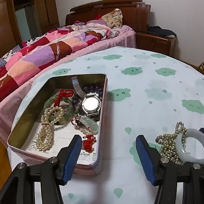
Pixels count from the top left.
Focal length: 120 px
(1) how far away is the pink tin box located at (x=99, y=128) from the watch located at (x=91, y=104)
Answer in meters. Digits only.
Solution: 0.074
(2) Now determine: the pink tin box located at (x=99, y=128) or the patchwork quilt located at (x=46, y=53), which is farther from the camera?
Solution: patchwork quilt
(3) The watch located at (x=91, y=104) — depth? Answer in meters. Digits only.
Solution: 0.211
(4) Which is further into the scene, the surface at (x=141, y=178) or the surface at (x=78, y=119)?
Solution: surface at (x=78, y=119)
(5) Depth of the surface at (x=29, y=161) from the viewer? Answer in meters. Digits only.
Solution: 0.145
(6) How far apart are the surface at (x=141, y=178) and the patchwork quilt located at (x=46, y=53) in real space, point to point? Answer in meters. Digits only.
Solution: 0.973
(7) The surface at (x=104, y=110) is how far from the camera? Answer in meters. Digits only.
Solution: 0.186
(8) So how far away from us is the surface at (x=133, y=63) in this picture? Answer in meters. Digits only.
Solution: 0.358
